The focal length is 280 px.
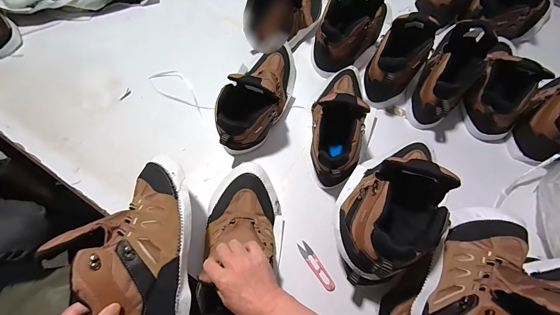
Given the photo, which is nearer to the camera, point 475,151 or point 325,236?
point 325,236

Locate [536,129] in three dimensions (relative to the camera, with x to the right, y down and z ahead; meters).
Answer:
(0.546, -0.060, 0.588)

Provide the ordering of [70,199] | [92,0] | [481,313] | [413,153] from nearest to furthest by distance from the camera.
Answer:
[481,313], [413,153], [92,0], [70,199]

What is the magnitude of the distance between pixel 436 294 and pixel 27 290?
1.173m

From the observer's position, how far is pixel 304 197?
1.976 ft

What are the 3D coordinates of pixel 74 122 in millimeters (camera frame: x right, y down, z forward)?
(-479, -80, 643)

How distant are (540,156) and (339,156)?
0.451 meters

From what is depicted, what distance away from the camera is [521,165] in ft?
2.037

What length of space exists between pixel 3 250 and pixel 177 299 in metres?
0.738

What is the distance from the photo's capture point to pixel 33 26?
2.455ft

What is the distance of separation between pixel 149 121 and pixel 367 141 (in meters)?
0.511

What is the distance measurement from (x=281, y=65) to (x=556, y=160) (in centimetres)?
62.9

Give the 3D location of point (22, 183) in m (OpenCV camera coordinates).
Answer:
(-0.785, 0.080, 0.842)

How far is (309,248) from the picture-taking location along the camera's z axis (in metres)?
0.560

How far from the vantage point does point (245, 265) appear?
38.4 centimetres

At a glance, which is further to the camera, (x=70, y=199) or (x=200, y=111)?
(x=70, y=199)

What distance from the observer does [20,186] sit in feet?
2.753

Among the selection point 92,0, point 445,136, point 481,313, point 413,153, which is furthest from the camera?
point 92,0

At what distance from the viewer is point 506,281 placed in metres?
0.356

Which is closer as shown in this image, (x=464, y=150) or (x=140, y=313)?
(x=140, y=313)

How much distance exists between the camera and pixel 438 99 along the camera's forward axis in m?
0.578

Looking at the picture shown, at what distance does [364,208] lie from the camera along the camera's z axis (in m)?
0.402

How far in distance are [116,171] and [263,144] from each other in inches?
12.94
